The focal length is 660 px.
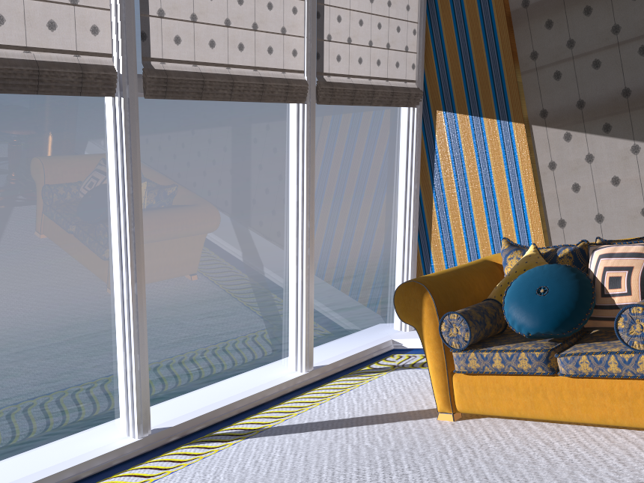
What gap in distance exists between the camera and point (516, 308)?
3403 mm

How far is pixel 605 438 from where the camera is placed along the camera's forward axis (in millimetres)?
3065

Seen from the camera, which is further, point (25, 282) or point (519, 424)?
point (25, 282)

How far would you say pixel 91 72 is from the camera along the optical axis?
146 inches

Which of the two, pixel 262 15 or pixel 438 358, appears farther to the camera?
pixel 262 15

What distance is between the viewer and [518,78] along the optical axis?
541 centimetres

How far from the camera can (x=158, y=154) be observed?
2701 cm

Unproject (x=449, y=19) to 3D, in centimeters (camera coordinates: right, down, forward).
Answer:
(111, -193, 574)

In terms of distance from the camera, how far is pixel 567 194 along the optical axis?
5.24 metres

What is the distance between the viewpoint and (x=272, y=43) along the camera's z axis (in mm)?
4673

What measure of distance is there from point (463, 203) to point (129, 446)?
3.39 metres

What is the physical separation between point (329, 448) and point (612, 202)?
294 centimetres

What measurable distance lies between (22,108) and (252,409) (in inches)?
911

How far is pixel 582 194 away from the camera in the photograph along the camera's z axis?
203 inches

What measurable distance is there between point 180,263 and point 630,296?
25.0m

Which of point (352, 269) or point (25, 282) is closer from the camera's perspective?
point (25, 282)

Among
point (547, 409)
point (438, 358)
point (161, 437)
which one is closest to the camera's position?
point (547, 409)

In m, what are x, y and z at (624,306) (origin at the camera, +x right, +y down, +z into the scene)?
(1.49, 0.32, 3.20)

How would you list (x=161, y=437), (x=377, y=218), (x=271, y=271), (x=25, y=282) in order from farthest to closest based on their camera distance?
(x=377, y=218) > (x=271, y=271) > (x=25, y=282) > (x=161, y=437)

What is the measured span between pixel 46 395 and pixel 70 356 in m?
1.56

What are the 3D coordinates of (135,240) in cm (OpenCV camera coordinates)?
(-112, 0, 406)

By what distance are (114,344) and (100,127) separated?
8.33 meters

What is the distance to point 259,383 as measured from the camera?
37.5 feet
